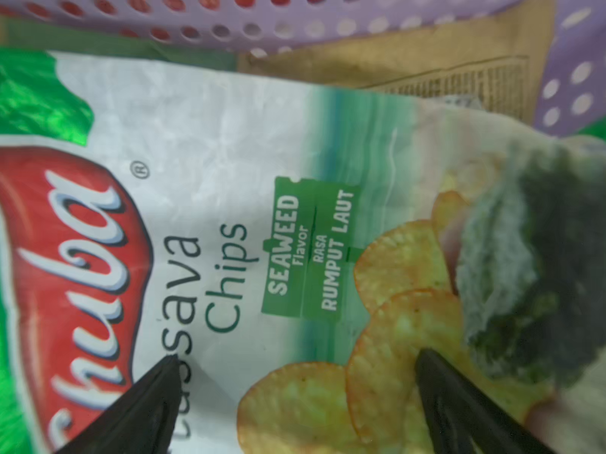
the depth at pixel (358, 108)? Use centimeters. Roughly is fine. 9cm
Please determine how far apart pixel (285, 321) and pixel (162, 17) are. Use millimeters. 131mm
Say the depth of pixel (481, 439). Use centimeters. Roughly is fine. 7cm
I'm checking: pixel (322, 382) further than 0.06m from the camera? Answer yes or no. yes
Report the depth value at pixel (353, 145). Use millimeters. 89mm
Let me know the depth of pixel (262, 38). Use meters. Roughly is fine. 0.12m
